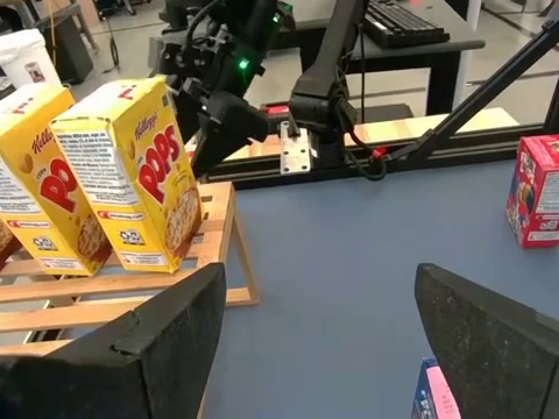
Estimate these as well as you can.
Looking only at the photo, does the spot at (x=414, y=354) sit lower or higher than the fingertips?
lower
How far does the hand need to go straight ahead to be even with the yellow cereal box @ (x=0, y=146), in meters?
about 0.115 meters
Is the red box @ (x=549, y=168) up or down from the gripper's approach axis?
down
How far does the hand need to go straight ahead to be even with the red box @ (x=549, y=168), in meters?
about 0.290 meters
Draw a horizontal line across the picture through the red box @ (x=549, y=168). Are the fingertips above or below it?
below
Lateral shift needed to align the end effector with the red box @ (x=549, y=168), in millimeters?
right: 264 millimeters
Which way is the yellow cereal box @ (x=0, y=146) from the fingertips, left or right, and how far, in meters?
left: 0.174 meters
